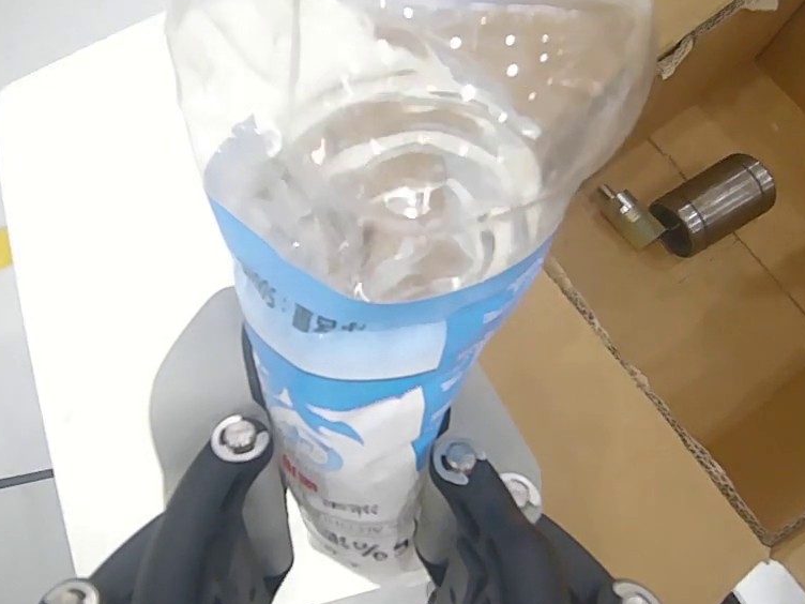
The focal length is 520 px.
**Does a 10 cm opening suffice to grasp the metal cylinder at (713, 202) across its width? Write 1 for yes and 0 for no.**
1

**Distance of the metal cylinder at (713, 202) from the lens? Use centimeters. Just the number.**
36.1

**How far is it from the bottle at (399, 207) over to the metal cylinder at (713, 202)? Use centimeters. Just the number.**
38.6

